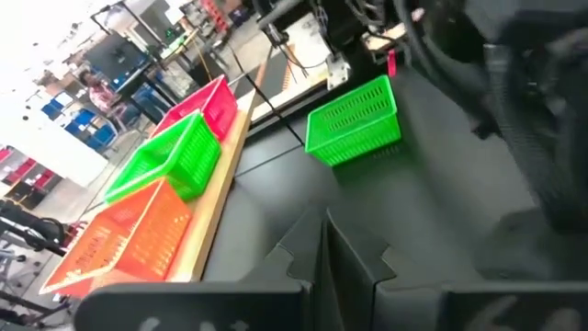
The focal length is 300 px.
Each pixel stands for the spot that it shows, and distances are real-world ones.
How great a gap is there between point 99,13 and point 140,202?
15.083 ft

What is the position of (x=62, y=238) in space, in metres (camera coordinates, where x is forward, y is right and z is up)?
(2.940, -2.335, -0.700)

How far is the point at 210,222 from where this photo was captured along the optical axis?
0.328 m

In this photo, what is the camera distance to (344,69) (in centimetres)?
66.5

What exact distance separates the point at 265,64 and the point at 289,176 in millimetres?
3294

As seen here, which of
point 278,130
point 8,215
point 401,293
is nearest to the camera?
point 401,293

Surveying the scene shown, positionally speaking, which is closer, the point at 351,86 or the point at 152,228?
the point at 152,228

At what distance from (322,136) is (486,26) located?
422mm

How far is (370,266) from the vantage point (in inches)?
2.52

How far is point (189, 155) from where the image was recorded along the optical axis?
0.369 meters

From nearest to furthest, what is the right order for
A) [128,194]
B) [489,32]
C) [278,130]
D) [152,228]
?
[489,32] → [152,228] → [128,194] → [278,130]

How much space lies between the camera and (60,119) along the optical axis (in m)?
4.151

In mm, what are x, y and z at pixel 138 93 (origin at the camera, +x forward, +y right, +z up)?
(3659, -1960, 930)

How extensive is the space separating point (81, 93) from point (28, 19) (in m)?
0.961

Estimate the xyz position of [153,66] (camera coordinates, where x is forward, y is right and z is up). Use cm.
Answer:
(370.9, -179.1, 127.8)

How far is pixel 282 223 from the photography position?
1.589 feet

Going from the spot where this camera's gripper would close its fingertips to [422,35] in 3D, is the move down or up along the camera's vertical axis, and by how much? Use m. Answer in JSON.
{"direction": "up", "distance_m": 0.094}

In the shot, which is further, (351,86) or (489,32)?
(351,86)

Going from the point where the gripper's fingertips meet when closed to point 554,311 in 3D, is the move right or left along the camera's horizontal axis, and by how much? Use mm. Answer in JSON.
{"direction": "right", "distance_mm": 21}

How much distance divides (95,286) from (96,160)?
5.121m

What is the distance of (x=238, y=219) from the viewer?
563 mm

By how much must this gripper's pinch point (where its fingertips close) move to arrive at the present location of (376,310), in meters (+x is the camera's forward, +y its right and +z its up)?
(-0.053, 0.005, -0.008)

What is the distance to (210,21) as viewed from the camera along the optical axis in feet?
13.748

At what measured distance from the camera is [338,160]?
0.484 m

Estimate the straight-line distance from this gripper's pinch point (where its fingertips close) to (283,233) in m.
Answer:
0.369

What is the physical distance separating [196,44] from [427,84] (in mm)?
4028
